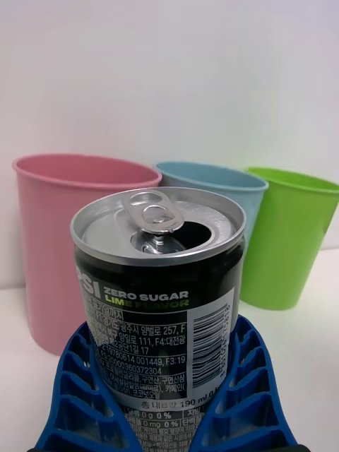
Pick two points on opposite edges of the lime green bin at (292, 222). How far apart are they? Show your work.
Actual span ≈ 25.9 cm
Edges: (286, 308), (294, 173)
Apparent span = √((294 − 286)² + (308 − 173)²) = 135 px
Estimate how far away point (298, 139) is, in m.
0.57
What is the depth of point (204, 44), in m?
0.42
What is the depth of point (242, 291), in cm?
50.2
